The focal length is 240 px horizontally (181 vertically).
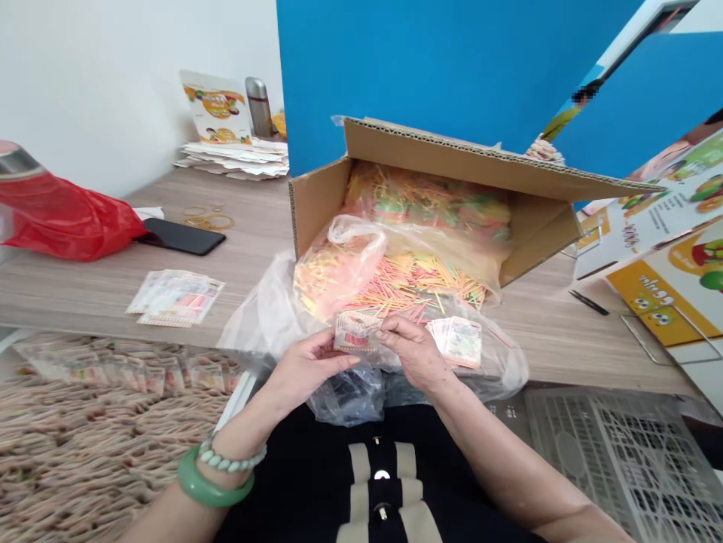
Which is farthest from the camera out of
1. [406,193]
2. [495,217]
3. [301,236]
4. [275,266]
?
[495,217]

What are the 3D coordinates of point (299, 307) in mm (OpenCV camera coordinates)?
(-103, 81, 408)

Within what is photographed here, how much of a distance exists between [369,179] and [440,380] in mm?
456

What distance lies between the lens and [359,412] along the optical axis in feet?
1.21

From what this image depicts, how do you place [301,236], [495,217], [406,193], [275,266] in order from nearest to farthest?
1. [301,236]
2. [275,266]
3. [406,193]
4. [495,217]

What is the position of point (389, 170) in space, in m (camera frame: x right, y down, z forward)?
(0.057, -0.269, 0.468)

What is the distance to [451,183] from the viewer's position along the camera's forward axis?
1.635 ft

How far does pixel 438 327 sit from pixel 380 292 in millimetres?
141

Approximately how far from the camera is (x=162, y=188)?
616mm

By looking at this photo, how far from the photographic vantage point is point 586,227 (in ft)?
2.57

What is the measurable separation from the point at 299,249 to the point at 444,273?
30.3cm

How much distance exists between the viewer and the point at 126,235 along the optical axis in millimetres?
442

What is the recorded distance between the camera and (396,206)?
47.4 cm

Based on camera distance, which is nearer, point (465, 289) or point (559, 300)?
point (465, 289)

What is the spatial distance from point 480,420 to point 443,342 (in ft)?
0.55

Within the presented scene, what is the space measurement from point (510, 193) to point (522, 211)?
0.07 metres

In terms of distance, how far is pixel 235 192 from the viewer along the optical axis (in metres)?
0.65

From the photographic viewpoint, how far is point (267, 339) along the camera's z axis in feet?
1.22

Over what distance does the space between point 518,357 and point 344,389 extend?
318mm

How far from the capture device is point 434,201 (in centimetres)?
48.6

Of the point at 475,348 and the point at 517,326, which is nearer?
the point at 475,348

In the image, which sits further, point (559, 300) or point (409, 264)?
point (559, 300)

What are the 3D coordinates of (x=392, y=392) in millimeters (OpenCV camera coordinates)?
(62, 313, 455)
